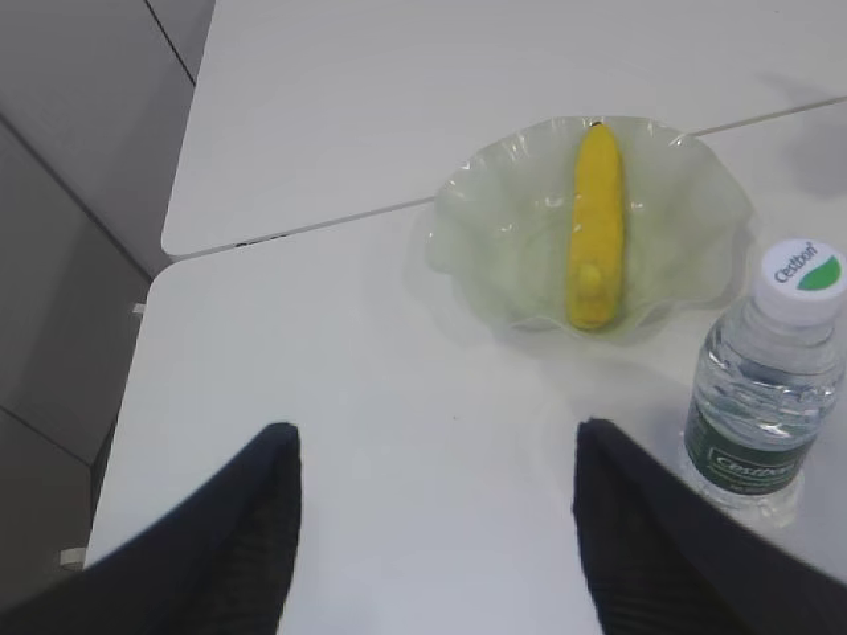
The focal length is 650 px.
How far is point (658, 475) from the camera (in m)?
0.095
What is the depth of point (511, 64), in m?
0.682
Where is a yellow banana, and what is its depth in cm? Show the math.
Pixel: (596, 254)
Edge pixels: (572, 225), (624, 227)
Size in pixels = sqrt((624 - 572)^2 + (227 - 225)^2) = 52 px
True size: about 3.6 cm
Distance from the camera = focal length * true size / size in pixels = 650 * 3.6 / 52 = 45.0 cm
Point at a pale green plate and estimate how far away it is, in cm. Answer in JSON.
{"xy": [498, 238], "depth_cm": 51.8}
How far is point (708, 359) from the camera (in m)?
0.290
